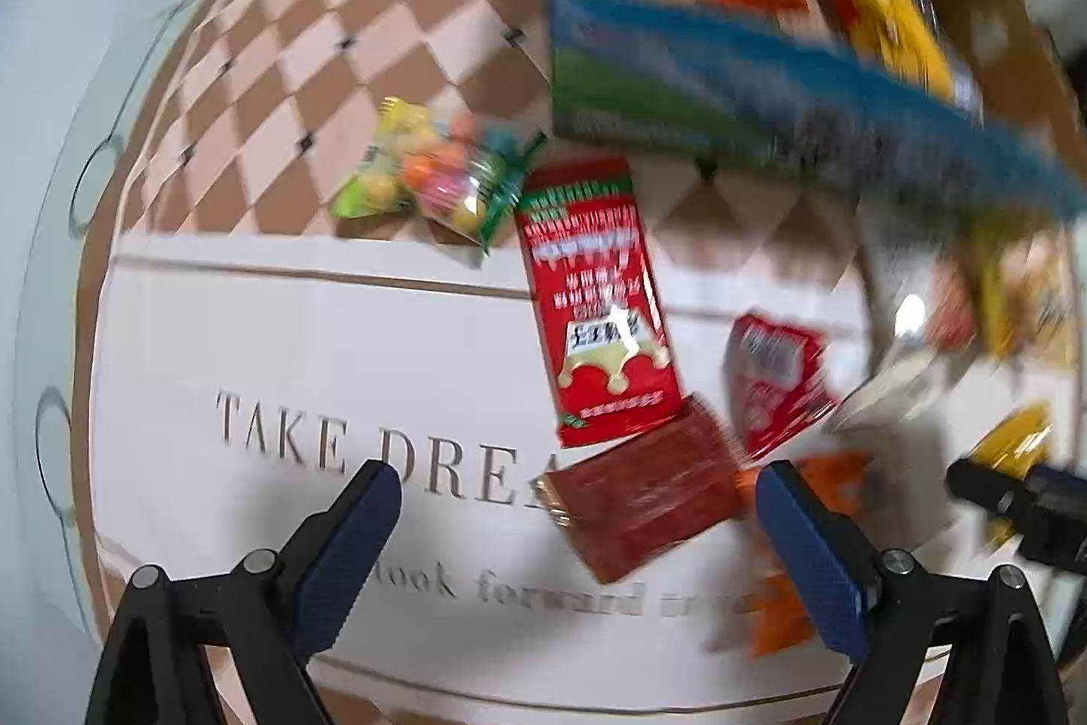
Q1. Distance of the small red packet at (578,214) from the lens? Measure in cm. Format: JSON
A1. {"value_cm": 22.7}

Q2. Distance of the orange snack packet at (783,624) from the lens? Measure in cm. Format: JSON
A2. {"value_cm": 17.9}

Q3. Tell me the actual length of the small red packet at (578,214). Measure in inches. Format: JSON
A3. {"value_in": 5.5}

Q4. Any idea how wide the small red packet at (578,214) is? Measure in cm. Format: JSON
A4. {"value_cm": 5.8}

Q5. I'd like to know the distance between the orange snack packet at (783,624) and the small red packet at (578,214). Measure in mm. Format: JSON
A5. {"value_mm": 232}

